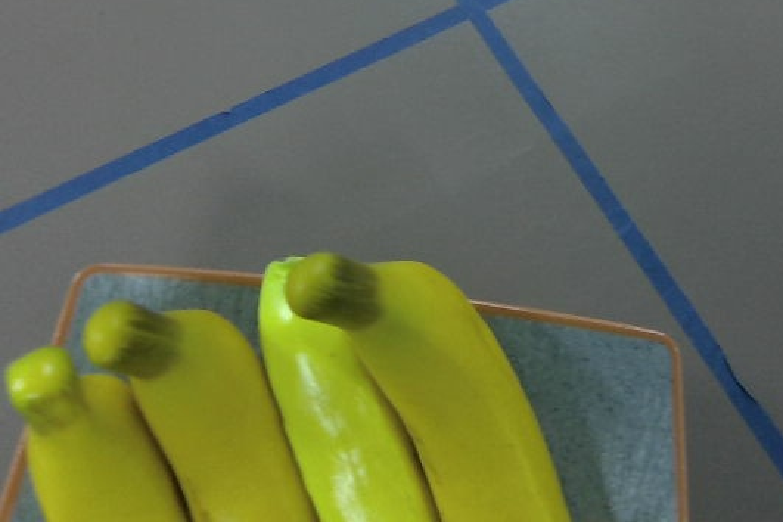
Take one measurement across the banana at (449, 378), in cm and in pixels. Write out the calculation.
Real size ≈ 3.8 cm
Endpoints: (400, 414), (498, 344)
Size in the image = √((498 − 400)² + (414 − 344)²) = 120 px
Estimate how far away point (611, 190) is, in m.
0.329
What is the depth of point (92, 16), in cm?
34.8
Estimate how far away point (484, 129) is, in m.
0.337
